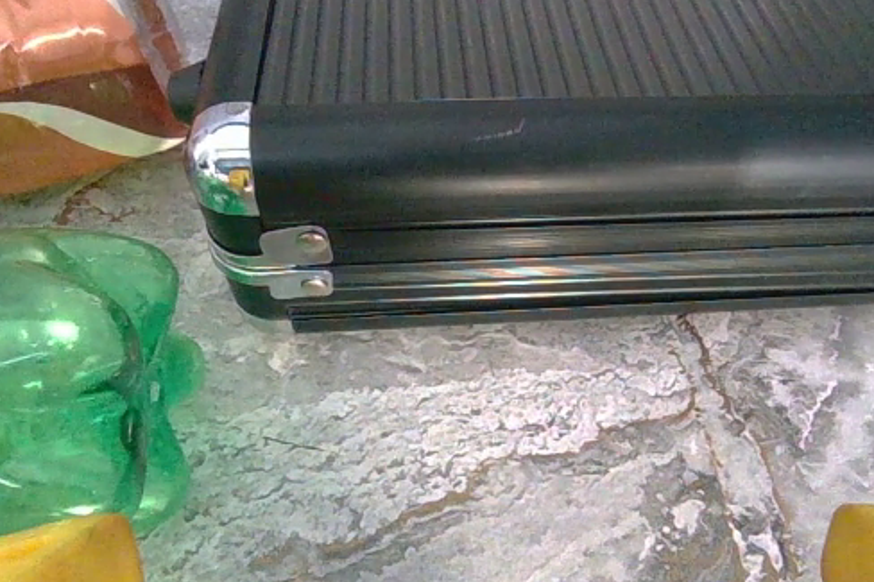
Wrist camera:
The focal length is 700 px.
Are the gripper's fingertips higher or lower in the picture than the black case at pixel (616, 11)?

Lower.

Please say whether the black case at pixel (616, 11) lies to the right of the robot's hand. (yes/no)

Yes.

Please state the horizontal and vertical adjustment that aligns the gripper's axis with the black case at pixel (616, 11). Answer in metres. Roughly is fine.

Right: 0.03 metres / up: 0.06 metres.

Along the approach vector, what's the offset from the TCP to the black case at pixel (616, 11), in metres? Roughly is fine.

~0.10 metres.

